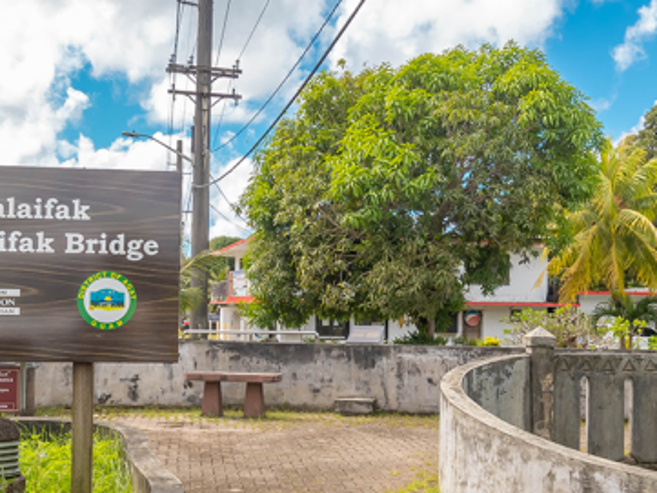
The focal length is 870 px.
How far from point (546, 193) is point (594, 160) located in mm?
1670

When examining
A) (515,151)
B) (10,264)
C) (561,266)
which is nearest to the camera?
(10,264)

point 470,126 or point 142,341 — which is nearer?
point 142,341

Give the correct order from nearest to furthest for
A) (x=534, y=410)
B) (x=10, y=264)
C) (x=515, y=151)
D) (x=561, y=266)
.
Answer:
(x=10, y=264)
(x=534, y=410)
(x=515, y=151)
(x=561, y=266)

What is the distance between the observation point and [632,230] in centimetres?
2700

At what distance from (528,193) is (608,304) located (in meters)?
16.1

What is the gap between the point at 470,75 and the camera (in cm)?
1705

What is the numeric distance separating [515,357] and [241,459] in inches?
127

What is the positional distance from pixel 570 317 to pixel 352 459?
29.9ft

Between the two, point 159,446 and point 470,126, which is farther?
point 470,126

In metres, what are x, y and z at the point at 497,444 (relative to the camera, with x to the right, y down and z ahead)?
(1.22, 1.43, 6.19)

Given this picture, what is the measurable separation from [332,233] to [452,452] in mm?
9701

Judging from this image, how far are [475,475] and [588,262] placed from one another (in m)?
22.1

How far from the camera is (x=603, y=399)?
29.2 ft

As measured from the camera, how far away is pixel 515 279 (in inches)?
1399

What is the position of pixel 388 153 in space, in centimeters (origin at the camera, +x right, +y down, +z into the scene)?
(108, -163, 1559)

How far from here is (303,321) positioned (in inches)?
713

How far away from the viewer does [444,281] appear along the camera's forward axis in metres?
15.9

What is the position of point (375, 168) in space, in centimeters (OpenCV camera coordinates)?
(84, -135, 1534)

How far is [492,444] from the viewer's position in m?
6.27

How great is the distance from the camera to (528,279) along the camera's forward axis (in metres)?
35.6

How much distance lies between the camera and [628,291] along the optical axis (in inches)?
1257

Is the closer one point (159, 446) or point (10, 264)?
point (10, 264)
